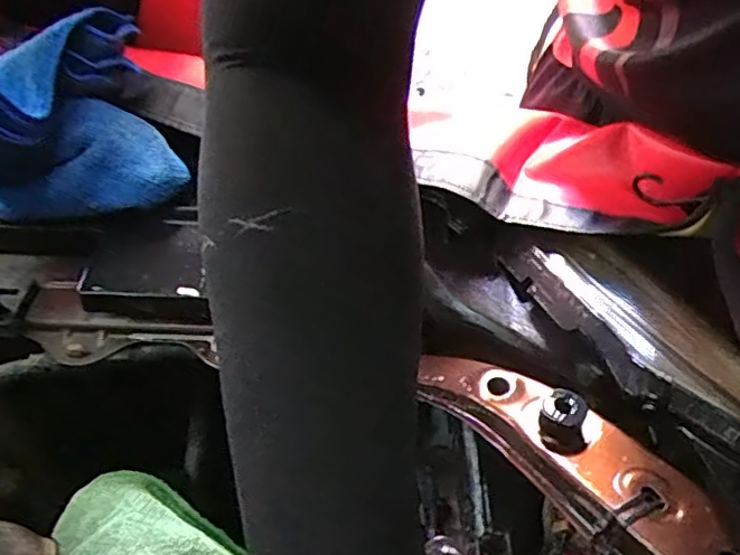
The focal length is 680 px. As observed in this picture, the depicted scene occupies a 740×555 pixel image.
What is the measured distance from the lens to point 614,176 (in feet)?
1.417

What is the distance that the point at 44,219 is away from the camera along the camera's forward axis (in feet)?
1.678

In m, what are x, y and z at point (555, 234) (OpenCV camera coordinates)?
(0.111, -0.026, 0.397)

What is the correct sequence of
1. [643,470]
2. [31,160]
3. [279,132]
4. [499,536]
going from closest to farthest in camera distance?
[279,132]
[643,470]
[499,536]
[31,160]

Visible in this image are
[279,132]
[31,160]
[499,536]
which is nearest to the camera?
[279,132]

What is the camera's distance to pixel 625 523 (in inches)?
10.89

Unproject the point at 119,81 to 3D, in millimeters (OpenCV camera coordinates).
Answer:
(-181, -143, 510)

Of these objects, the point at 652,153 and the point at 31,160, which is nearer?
the point at 652,153

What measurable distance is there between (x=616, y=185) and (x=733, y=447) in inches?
7.49

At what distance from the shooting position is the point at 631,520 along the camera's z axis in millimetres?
276

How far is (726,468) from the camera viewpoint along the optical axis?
11.58 inches

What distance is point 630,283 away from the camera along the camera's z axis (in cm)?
38.5

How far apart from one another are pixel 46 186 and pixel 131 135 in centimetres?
6.8

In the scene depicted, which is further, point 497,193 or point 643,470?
point 497,193

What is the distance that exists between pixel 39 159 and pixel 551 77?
37.3cm

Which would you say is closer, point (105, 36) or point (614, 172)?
point (614, 172)

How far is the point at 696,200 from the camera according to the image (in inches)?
15.80

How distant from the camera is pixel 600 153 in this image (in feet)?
1.443

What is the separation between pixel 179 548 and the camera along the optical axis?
0.390 meters

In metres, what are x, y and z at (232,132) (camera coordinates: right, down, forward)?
(-0.052, -0.055, 0.264)

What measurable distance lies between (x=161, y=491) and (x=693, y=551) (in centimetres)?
35.7

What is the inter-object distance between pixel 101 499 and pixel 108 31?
320 millimetres

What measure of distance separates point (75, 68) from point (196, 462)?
0.303 m
